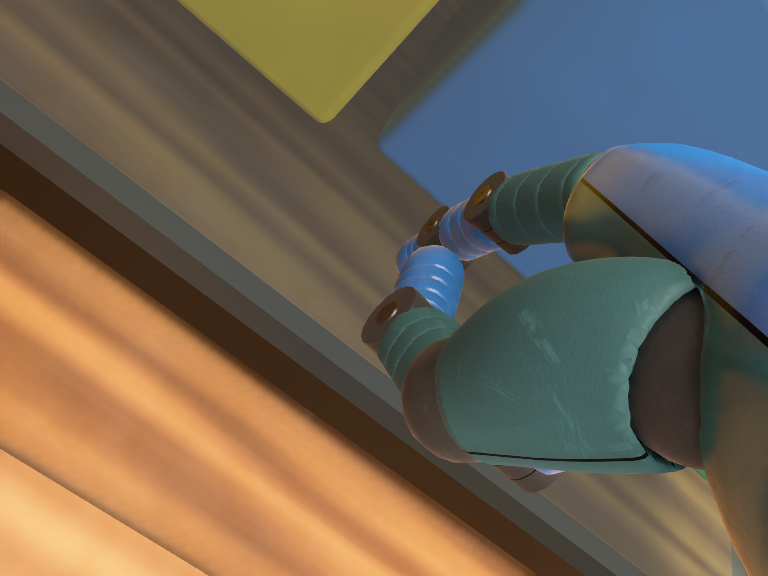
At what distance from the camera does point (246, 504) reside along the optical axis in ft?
1.156

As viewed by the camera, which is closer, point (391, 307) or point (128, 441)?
point (391, 307)

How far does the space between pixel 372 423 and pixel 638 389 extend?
0.304 m

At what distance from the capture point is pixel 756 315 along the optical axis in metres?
0.069

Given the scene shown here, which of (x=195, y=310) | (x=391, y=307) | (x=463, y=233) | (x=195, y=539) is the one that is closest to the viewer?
(x=391, y=307)

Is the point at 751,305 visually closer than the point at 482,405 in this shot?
Yes

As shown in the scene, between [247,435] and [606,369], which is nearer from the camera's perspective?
[606,369]

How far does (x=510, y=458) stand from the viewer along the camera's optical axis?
4.11 inches

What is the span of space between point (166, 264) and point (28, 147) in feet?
0.271

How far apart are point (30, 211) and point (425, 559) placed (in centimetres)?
29.1

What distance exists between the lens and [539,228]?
15.3cm

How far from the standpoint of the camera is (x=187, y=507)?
334mm

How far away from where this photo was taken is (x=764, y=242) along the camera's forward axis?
76mm

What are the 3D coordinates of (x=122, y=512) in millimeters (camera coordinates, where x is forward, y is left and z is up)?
(315, 120, -103)

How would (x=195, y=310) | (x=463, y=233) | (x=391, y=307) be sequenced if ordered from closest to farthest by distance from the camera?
(x=391, y=307) → (x=463, y=233) → (x=195, y=310)

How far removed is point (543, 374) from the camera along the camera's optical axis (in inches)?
3.54

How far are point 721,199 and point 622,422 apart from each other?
0.106ft

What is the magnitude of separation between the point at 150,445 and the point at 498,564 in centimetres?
23.4

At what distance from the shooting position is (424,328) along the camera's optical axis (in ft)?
0.442

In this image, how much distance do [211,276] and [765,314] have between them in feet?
1.021

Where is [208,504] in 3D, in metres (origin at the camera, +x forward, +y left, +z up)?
(0.341, 0.087, -0.108)

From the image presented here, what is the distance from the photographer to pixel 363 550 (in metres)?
0.381

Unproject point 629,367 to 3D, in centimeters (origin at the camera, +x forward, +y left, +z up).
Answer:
(8.2, -2.9, -1.0)
